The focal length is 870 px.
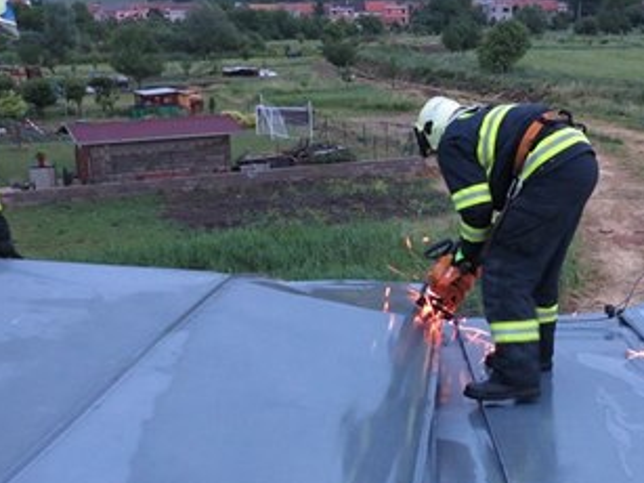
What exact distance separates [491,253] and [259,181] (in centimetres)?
1823

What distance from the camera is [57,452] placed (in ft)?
7.48

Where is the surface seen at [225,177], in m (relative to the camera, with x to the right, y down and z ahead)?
(-2.35, -1.58, 21.75)

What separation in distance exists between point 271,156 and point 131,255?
1097 cm

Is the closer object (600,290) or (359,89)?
(600,290)

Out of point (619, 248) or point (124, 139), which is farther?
point (124, 139)

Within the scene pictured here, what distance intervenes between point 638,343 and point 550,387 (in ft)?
2.41

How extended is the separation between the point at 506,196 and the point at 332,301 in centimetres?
97

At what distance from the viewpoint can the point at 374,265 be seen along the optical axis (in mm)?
11991

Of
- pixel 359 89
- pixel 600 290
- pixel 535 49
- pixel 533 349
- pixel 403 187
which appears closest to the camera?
pixel 533 349

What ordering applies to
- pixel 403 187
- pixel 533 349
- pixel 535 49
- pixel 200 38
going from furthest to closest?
pixel 200 38, pixel 535 49, pixel 403 187, pixel 533 349

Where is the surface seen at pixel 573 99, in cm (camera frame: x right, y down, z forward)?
(1002, -564, 3369)

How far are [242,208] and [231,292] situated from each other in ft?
51.1

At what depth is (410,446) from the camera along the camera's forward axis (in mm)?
2863

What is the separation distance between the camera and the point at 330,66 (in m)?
59.3

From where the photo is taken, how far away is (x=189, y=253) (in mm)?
12684

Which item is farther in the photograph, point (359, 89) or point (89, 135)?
point (359, 89)

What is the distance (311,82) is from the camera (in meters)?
47.7

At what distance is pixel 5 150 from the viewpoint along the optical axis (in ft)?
94.6

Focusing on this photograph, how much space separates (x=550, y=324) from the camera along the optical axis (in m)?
3.96

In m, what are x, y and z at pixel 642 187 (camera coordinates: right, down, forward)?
(7.21, -1.20, 18.91)

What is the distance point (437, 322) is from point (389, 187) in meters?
16.4

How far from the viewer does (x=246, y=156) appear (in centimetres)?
2429
